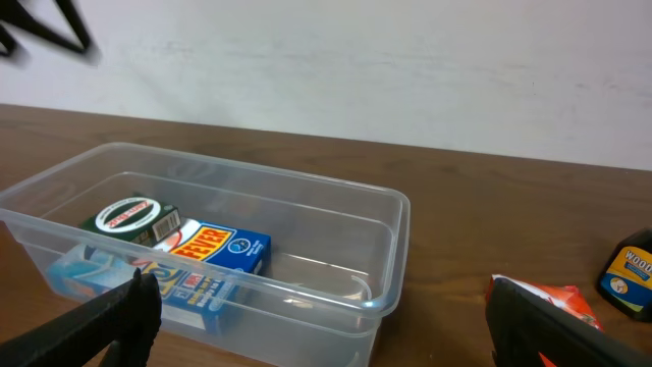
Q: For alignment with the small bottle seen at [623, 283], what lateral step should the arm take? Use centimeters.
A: My estimate is 27.0 cm to the right.
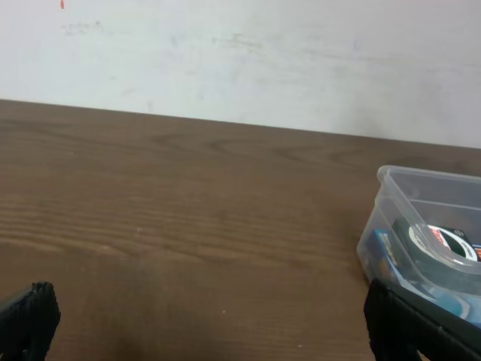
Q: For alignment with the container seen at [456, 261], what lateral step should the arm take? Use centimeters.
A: My estimate is 17.5 cm to the right.
